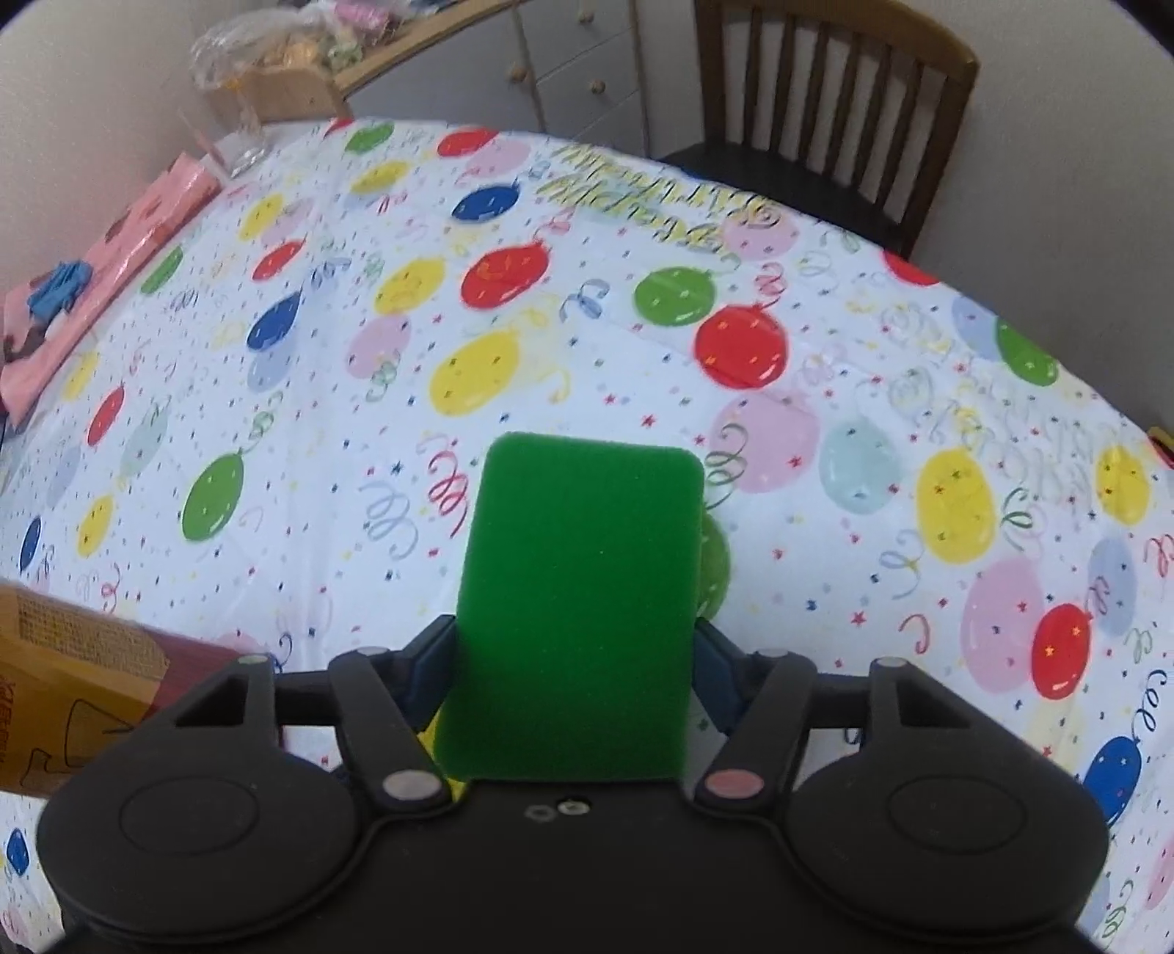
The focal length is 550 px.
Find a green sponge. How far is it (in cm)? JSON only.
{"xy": [577, 604], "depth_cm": 13.3}
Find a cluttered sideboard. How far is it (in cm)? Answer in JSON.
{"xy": [556, 67], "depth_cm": 61.6}
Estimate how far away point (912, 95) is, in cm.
49.6
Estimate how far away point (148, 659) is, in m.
0.133
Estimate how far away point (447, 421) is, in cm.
23.2
